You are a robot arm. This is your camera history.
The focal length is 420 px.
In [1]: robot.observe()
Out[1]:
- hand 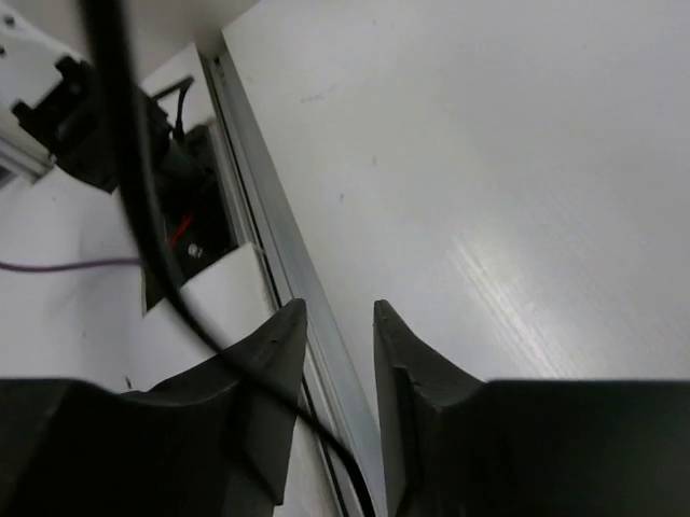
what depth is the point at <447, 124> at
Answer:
It's 337 mm away.
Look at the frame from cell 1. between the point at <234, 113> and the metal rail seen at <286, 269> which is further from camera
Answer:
The point at <234, 113> is the farther one.
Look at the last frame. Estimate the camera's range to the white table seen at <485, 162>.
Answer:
The white table seen at <485, 162> sits about 306 mm away.
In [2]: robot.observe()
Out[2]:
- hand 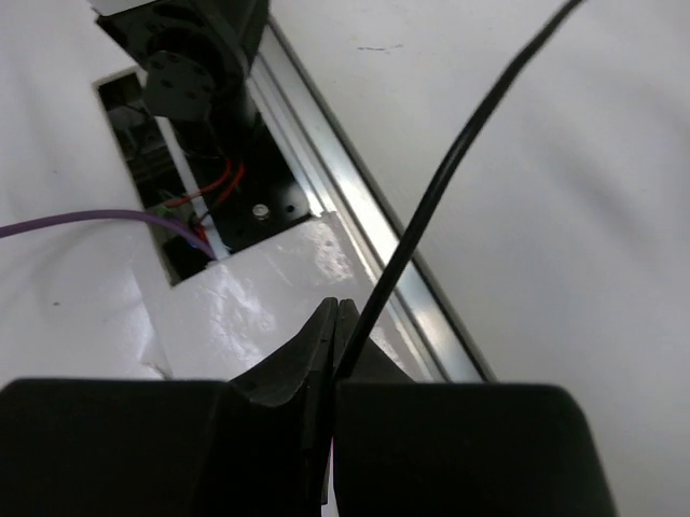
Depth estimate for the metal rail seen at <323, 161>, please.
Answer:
Close to 342 mm.
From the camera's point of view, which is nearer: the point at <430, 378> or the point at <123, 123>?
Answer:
Pretty sure it's the point at <430, 378>.
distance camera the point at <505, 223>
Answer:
321 mm or so.
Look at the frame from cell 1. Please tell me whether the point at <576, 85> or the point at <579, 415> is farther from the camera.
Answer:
The point at <576, 85> is the more distant one.
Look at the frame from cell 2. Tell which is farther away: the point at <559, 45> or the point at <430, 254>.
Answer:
The point at <559, 45> is the farther one.
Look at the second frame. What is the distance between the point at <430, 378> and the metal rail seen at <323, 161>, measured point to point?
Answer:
My estimate is 185 mm.
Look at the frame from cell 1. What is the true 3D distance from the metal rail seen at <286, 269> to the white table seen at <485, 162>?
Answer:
Just about 174 mm.
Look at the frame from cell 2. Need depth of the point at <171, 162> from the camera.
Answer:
Depth: 333 mm.
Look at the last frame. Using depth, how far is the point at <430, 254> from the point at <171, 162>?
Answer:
Roughly 214 mm in a straight line.
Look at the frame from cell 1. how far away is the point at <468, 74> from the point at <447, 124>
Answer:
~54 mm
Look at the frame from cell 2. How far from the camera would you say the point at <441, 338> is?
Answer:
That's 291 mm.
